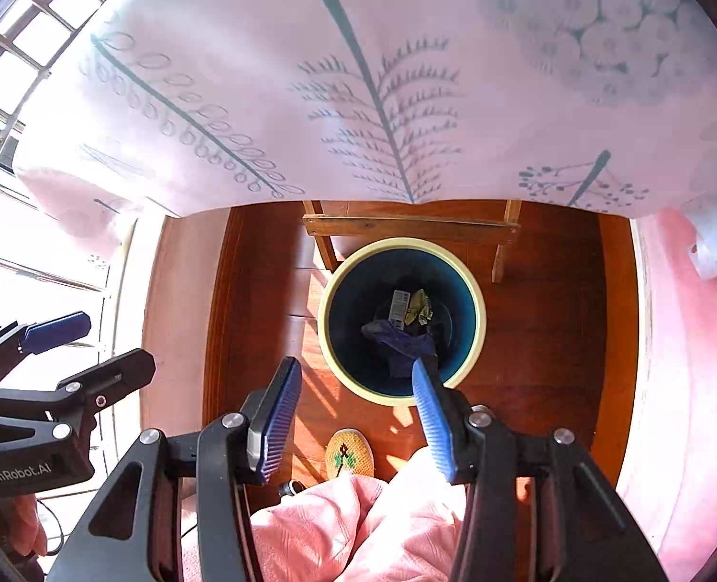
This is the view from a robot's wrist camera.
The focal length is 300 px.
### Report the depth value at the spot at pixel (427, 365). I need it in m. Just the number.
0.11

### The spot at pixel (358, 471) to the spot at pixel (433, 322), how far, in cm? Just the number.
36

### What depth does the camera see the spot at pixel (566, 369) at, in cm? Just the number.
54

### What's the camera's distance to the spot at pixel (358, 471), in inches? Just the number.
22

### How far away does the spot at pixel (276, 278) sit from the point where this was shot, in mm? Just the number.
759

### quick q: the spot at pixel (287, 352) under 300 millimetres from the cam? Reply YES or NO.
NO

